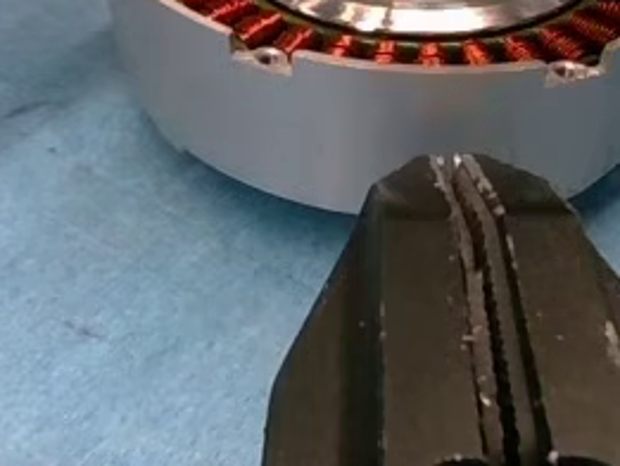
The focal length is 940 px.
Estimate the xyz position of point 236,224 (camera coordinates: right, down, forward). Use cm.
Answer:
(-1.0, -0.1, 13.2)

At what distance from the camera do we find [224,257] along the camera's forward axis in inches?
5.05

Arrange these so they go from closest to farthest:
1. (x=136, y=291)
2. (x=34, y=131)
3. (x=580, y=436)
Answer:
(x=580, y=436) < (x=136, y=291) < (x=34, y=131)

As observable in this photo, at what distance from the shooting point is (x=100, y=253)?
129 mm

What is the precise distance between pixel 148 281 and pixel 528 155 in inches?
2.03

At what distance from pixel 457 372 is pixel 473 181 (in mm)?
31

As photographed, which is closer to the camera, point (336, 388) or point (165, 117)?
point (336, 388)

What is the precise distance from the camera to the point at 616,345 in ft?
0.224

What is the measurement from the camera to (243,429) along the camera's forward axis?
0.363 ft

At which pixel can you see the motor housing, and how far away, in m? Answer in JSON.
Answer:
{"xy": [419, 96], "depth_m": 0.105}

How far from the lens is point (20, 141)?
145mm

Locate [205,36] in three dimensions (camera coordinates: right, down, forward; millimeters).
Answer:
(-12, -23, 111)

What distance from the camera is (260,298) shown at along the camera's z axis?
0.405 ft

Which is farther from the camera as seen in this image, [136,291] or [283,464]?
[136,291]

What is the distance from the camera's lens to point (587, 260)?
0.076 m

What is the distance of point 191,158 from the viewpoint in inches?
5.57

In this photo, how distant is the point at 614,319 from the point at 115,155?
90 mm

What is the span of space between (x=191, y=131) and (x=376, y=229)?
4.8cm
